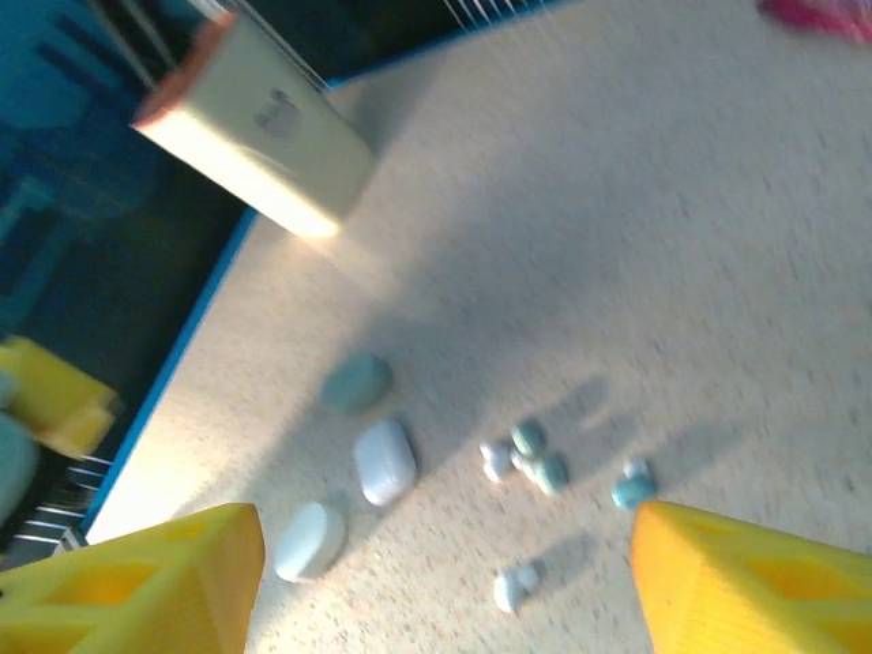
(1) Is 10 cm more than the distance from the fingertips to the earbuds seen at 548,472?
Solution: No
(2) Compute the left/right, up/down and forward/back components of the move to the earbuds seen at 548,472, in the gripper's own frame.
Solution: Right by 6.1 cm; down by 13.4 cm; forward by 17.0 cm
